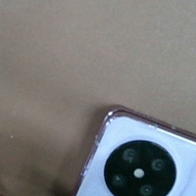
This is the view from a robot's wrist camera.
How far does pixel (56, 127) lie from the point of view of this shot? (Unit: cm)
18.9 centimeters
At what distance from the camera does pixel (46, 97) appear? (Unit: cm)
18.6 centimeters
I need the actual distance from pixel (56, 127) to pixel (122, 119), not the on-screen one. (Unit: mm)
35 millimeters
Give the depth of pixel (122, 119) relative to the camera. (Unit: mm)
174 millimeters
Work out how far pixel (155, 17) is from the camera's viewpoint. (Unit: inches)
7.1 inches
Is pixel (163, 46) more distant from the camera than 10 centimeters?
yes
